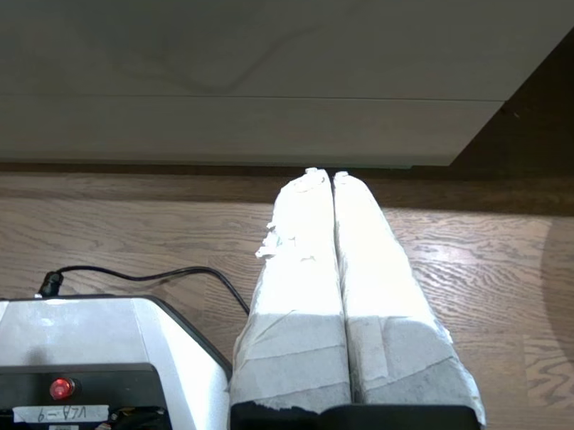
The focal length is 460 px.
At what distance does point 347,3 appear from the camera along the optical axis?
1.495 feet

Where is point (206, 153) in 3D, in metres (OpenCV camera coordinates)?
(-0.143, -0.109, 0.818)

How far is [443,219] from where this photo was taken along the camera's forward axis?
884mm

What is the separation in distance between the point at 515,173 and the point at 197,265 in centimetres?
65.0

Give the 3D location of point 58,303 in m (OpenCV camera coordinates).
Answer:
(-0.312, 0.120, 0.625)

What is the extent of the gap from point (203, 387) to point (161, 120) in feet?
1.290

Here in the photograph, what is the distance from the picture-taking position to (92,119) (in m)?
0.716

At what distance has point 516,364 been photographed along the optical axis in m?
0.817

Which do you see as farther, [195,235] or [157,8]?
[195,235]

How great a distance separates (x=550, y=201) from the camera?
0.883m

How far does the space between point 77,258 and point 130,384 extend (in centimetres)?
40.7

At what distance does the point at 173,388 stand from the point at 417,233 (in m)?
0.531

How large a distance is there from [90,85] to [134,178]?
1.108 ft

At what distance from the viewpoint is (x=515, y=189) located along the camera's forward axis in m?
0.891

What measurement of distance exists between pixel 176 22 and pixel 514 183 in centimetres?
70.8

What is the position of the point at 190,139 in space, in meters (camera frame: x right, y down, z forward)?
(-0.162, -0.126, 0.767)

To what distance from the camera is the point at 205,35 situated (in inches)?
20.21

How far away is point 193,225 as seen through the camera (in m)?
0.908

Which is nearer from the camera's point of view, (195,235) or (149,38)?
(149,38)

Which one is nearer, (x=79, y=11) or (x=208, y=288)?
(x=79, y=11)

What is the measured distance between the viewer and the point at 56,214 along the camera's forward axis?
929 millimetres
